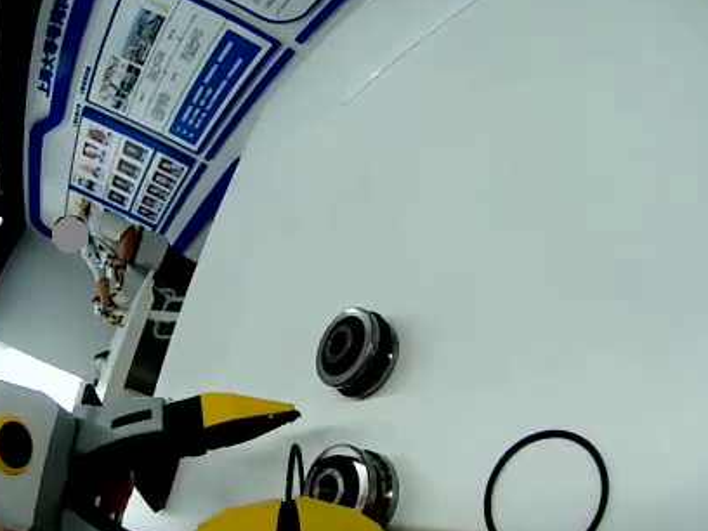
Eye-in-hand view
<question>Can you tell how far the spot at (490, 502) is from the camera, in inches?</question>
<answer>About 3.9 in</answer>
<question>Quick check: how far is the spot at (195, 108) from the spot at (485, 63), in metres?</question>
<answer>About 2.502 m</answer>
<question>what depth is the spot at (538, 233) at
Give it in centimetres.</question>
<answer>About 14.3 cm</answer>
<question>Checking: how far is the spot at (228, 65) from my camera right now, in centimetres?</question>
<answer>About 199.3 cm</answer>
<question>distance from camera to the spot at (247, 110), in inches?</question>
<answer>About 90.0 in</answer>
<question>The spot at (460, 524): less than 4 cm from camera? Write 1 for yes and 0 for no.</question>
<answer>0</answer>
